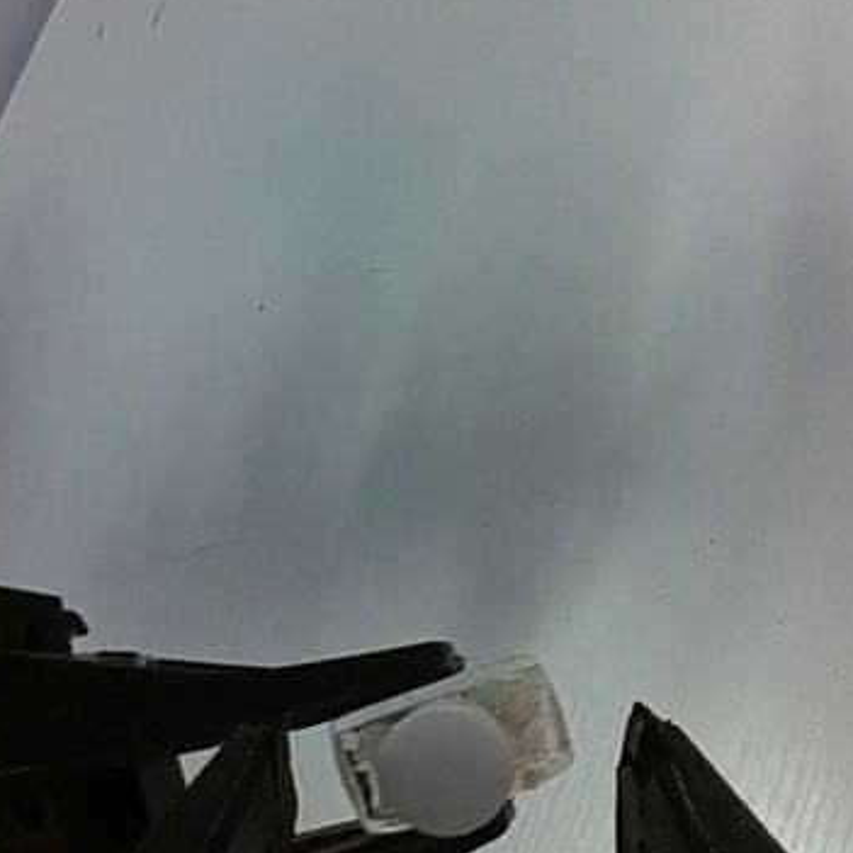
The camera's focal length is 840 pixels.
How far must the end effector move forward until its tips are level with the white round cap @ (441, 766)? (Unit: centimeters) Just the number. 0.9
